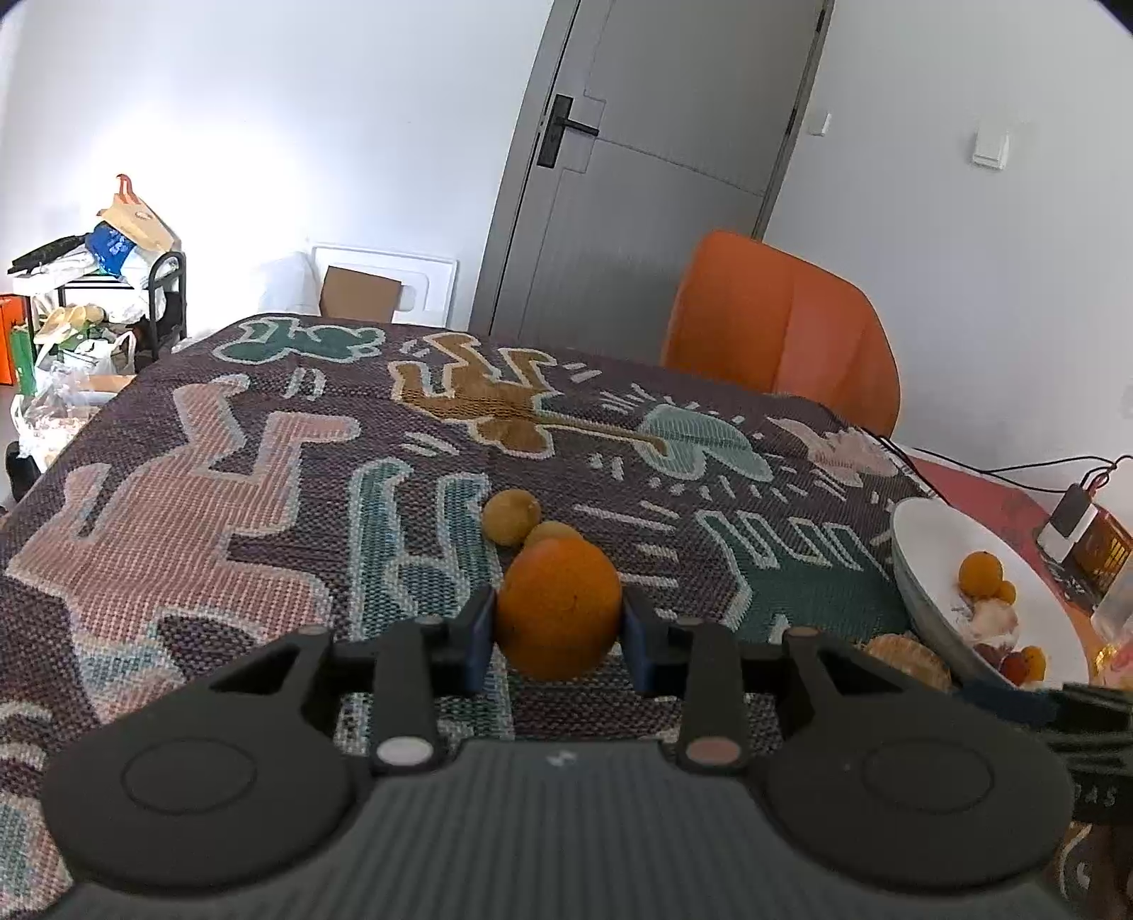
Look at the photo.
Question: The large orange at pixel (x=560, y=592) stays put while the white plate at pixel (x=934, y=535) is moved to it. Is that move closer to the camera or farther from the camera?
Answer: closer

Question: Taking the white plate at pixel (x=934, y=535) as the fixed target, in which direction, right or left, must the large orange at pixel (x=560, y=592) travel within the frame?
Answer: right

Question: Which lateral direction should the patterned cloth at pixel (x=285, y=474) be displaced in so that it is horizontally centred in the frame, the camera remaining stationary?
Answer: right

Question: Based on the photo, is the large orange at pixel (x=560, y=592) too wide to grip with fingers that open to 0.054 m?
Answer: no

